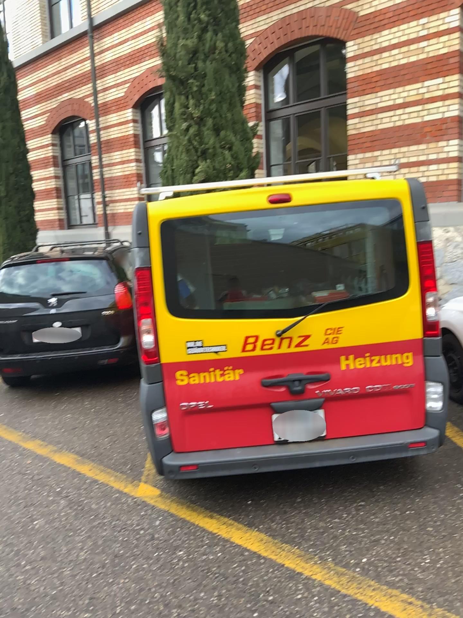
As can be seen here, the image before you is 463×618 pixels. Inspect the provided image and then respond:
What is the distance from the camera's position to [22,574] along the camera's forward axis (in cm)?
260

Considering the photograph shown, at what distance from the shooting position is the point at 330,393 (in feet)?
9.64

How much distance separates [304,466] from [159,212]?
1754 mm

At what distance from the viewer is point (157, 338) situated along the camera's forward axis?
2906 mm

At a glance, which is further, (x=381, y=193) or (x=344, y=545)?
(x=381, y=193)

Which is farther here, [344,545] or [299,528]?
[299,528]

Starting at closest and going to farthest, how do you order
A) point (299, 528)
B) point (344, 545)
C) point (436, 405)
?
point (344, 545) < point (299, 528) < point (436, 405)

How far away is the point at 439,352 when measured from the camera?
9.88 feet

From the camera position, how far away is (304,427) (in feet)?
9.65

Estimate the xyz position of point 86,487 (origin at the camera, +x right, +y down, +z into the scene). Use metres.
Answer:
(-0.97, 1.25, 3.45)

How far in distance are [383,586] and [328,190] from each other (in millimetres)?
1979

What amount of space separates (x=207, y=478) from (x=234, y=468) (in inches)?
17.4

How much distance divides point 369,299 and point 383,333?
22 cm

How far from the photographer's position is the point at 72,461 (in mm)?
3887

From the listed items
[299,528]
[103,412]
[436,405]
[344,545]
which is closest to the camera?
[344,545]

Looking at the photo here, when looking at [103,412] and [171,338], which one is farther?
[103,412]

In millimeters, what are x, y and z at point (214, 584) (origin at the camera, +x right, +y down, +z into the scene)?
(-74, 1319, 2404)

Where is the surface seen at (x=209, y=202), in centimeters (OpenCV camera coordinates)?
(-12, -56, 290)

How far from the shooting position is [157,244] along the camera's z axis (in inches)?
114

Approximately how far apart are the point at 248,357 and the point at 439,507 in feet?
4.50

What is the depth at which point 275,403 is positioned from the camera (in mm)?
2934

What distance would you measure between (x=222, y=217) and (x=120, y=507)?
1871 millimetres

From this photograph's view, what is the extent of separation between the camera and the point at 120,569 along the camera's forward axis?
2564mm
